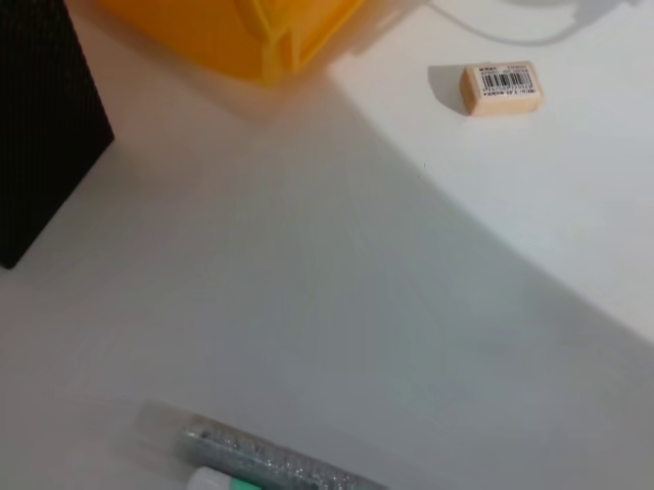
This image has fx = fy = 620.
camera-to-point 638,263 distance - 25.8 cm
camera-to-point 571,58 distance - 30.5 cm
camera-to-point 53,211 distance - 24.4 cm
